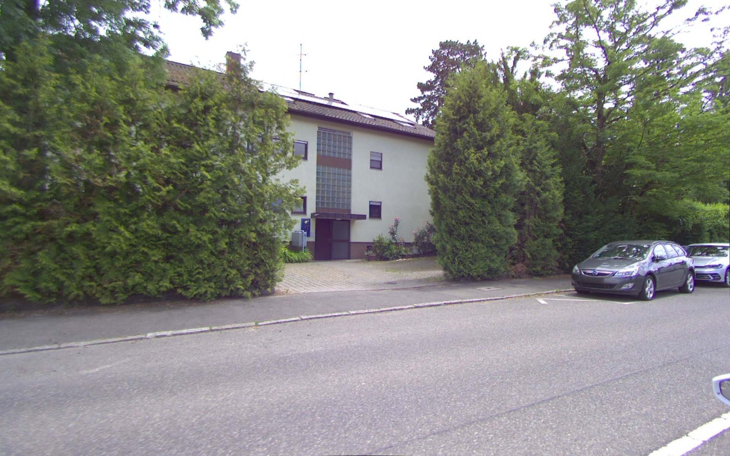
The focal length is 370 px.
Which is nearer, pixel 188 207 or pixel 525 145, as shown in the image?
pixel 188 207

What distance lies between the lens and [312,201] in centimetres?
1970

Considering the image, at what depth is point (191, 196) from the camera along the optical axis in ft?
26.4

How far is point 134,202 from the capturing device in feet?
24.4

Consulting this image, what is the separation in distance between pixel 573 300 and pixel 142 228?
381 inches

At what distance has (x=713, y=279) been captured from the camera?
1236 cm

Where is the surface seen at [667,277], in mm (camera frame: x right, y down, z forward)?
(8291, 1235, 10358)

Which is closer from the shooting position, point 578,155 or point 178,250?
point 178,250

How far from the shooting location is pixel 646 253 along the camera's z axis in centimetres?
998

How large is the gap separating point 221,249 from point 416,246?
14454 mm

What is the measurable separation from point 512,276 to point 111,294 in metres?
11.6

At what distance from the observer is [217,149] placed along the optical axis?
28.2ft

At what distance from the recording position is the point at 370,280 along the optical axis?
477 inches

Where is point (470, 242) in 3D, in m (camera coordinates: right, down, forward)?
(3.29, 0.37, 12.01)

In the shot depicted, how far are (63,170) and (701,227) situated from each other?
2769 cm

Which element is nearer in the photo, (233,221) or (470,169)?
(233,221)

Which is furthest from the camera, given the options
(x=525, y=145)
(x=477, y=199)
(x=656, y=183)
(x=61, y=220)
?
(x=656, y=183)

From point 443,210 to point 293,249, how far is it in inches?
344

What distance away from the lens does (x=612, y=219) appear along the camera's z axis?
15.9 m

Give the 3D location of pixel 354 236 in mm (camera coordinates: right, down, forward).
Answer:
(-739, 288, 21069)

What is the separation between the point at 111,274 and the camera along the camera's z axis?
24.3ft

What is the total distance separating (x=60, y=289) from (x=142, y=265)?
1385mm

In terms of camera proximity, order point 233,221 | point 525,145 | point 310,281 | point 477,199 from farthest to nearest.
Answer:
point 525,145 → point 477,199 → point 310,281 → point 233,221
